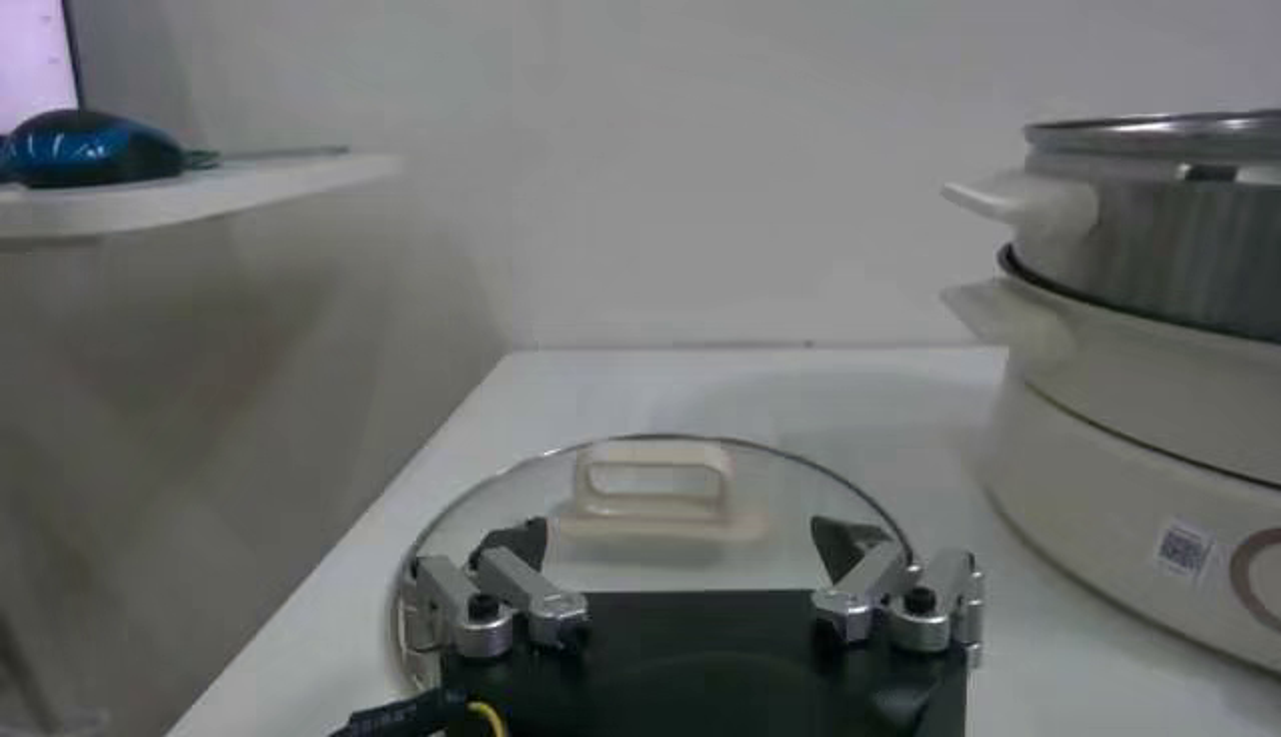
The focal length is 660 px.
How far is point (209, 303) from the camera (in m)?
0.737
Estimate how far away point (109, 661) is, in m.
0.966
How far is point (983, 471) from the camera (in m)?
0.445
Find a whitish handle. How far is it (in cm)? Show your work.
Location: (1043, 205)
Edges: (943, 190), (1095, 219)
Span in pixels = √((1095 − 943)² + (219 − 190)²) = 155 px
Actual span ≈ 7.3 cm
Distance = focal length × actual span ÷ span in pixels = 660 × 7.3 ÷ 155 = 31.1 cm
